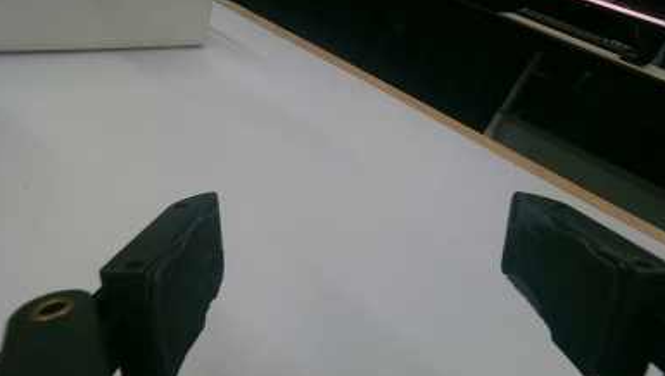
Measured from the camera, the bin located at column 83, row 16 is 31.3 centimeters away.
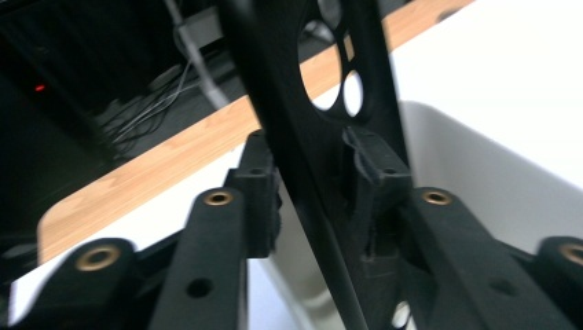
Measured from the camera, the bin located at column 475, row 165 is 20.6 centimeters away.
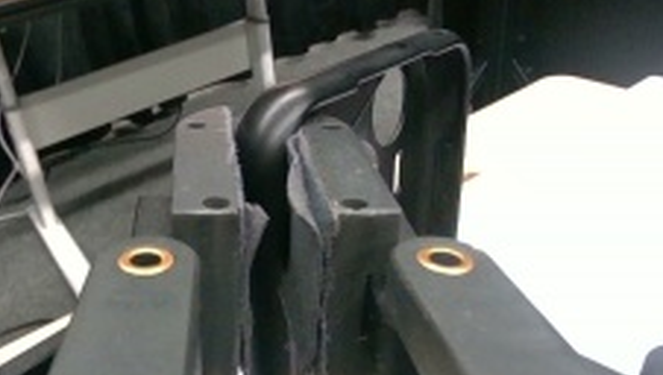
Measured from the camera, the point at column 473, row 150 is 61.7 centimeters away.
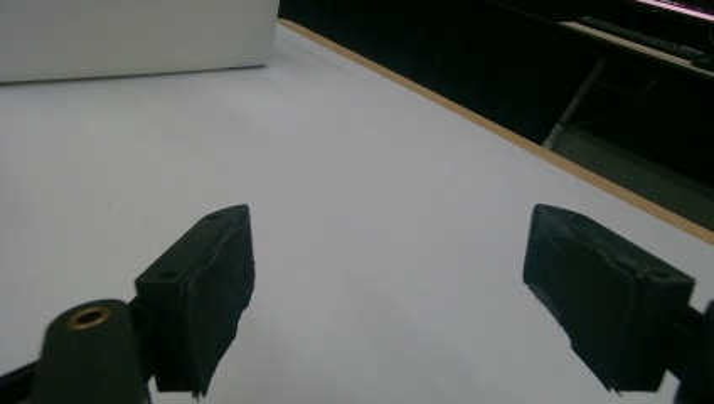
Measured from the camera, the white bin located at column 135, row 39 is 31.5 centimeters away.
